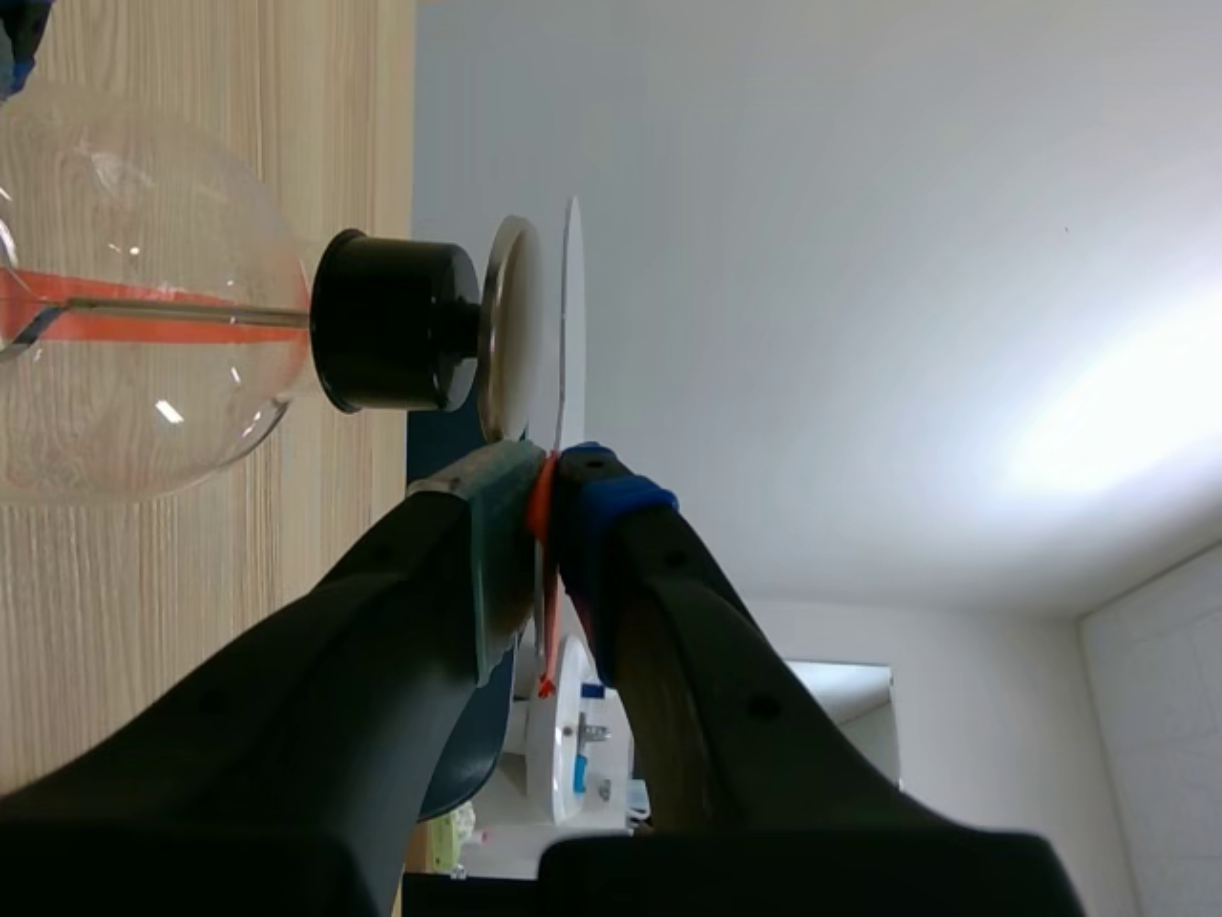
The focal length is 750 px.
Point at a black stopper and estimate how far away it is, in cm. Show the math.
Location: (392, 304)
Endpoints: (396, 239), (396, 407)
Apparent span = 407 - 239 = 168 px
True span ≈ 3.5 cm
Depth = focal length × true span / apparent span = 750 × 3.5 / 168 = 15.6 cm
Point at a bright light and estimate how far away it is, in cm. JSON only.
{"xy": [1142, 405], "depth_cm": 150.4}
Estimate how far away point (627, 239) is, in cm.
124.5
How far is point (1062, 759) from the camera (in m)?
2.345
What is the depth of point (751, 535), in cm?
221.7
